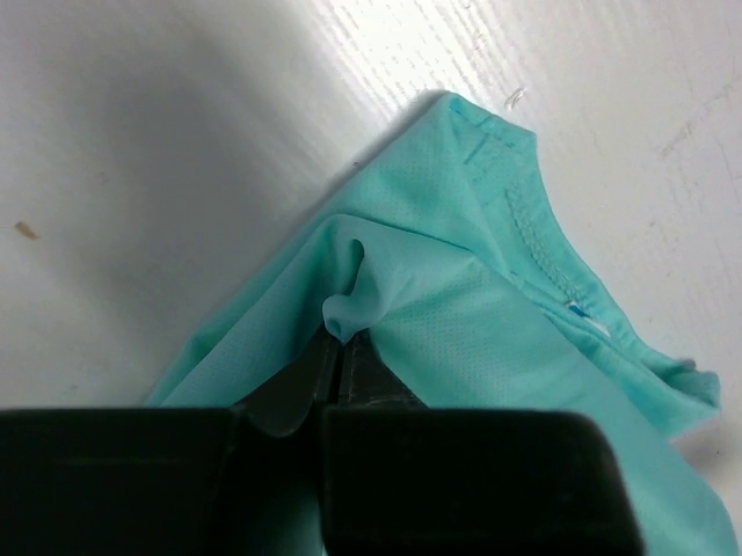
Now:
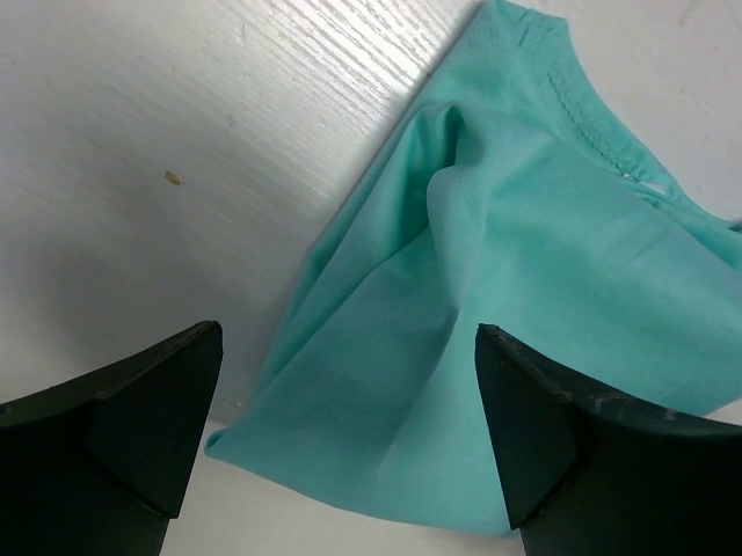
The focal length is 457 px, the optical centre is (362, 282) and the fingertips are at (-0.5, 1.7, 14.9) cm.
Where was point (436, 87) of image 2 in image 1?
[362, 185]
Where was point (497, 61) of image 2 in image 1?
[436, 177]
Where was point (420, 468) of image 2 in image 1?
out of view
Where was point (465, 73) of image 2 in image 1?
[398, 179]
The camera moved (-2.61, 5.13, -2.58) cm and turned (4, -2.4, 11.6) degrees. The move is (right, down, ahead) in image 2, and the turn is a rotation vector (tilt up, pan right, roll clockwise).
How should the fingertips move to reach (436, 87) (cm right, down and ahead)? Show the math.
Same point in image 1: (362, 185)
Lens distortion: small
With the camera's turn undone = (362, 185) rotated by (-4, 2.4, -11.6) degrees = (365, 218)
Disparity in y = 218 - 87 = 131 px
Pixels from centre = 218 - 282 = -64 px
Depth = (focal length * move down - pixels from centre * move ahead) / disparity = (457 * 5.13 - (-64) * (-2.58)) / 131 = (2344.41 - 165.12) / 131 = 2179.29 / 131 = 16.6 cm
Right of the camera = (x - centre x) * depth / focal length = (436 - 362) * 16.6 / 457 = 2.7 cm
Down from the camera = (y - centre y) * depth / focal length = (87 - 282) * 16.6 / 457 = -7.1 cm
Offset = (right, down, depth) - fingertips = (2.7, -7.1, 16.6) - (-0.5, 1.7, 14.9) = (3.2, -8.8, 1.7) cm
Between the fingers? no
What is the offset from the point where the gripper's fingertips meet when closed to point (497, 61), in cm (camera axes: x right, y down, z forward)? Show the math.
Same point in image 1: (436, 177)
Lens distortion: small
With the camera's turn undone = (436, 177) rotated by (-4, 2.4, -11.6) degrees = (435, 195)
Disparity in y = 195 - 61 = 134 px
Pixels from centre = 195 - 282 = -87 px
Depth = (focal length * move down - pixels from centre * move ahead) / disparity = (457 * 5.13 - (-87) * (-2.58)) / 134 = (2344.41 - 224.46) / 134 = 2119.95 / 134 = 15.8 cm
Right of the camera = (x - centre x) * depth / focal length = (497 - 362) * 15.8 / 457 = 4.7 cm
Down from the camera = (y - centre y) * depth / focal length = (61 - 282) * 15.8 / 457 = -7.6 cm
Offset = (right, down, depth) - fingertips = (4.7, -7.6, 15.8) - (-0.5, 1.7, 14.9) = (5.2, -9.3, 0.9) cm
Between the fingers? no
